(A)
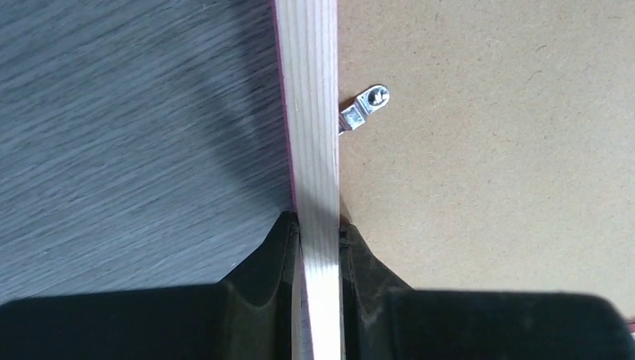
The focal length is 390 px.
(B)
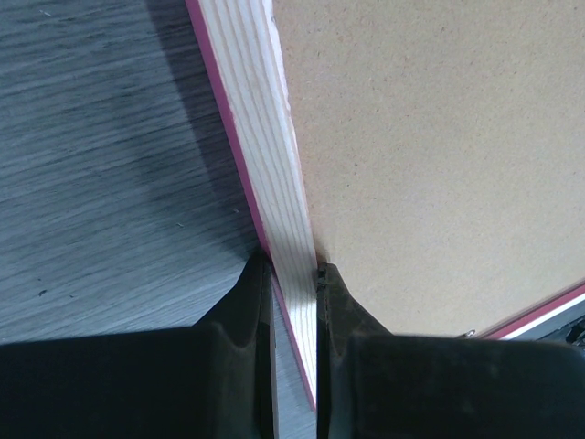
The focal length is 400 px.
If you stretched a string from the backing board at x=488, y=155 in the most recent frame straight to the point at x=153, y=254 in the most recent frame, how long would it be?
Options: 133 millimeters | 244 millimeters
133 millimeters
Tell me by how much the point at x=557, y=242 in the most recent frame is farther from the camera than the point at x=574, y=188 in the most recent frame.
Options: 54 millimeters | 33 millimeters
33 millimeters
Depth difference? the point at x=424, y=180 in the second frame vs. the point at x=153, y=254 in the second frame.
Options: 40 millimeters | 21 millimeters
21 millimeters
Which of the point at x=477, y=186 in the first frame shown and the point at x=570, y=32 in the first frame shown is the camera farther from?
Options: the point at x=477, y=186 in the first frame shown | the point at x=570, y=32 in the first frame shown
the point at x=477, y=186 in the first frame shown
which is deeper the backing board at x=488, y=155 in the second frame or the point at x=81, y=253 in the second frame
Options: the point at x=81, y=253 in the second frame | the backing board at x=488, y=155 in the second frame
the backing board at x=488, y=155 in the second frame
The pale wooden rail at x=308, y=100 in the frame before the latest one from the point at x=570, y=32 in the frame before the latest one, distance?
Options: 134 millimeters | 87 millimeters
87 millimeters
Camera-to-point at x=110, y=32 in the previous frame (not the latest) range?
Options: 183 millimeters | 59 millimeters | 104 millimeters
104 millimeters
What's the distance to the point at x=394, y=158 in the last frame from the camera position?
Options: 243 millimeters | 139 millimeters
139 millimeters
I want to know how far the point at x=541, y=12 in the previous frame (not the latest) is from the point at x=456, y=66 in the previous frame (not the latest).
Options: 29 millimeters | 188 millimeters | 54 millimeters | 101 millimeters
29 millimeters
